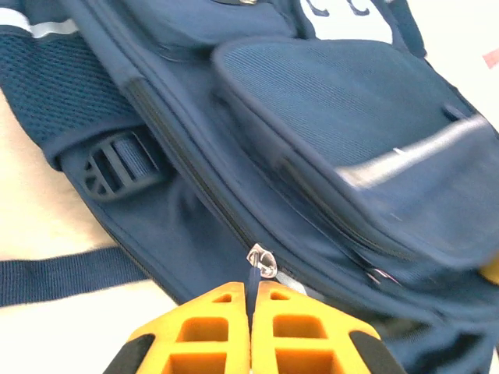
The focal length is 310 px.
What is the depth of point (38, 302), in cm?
16.8
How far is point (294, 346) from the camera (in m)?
0.06
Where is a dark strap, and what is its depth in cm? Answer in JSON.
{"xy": [56, 278], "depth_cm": 17.3}
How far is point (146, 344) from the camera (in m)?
0.06
